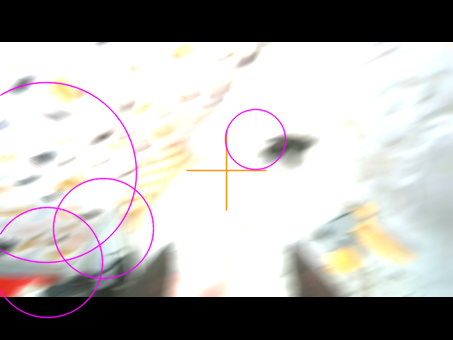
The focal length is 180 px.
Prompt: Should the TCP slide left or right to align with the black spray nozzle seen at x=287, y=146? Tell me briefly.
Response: Right, I think.

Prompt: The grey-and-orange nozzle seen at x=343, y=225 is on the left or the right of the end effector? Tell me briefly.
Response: The grey-and-orange nozzle seen at x=343, y=225? right.

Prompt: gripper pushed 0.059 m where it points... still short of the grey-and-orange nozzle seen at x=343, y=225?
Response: Yes.

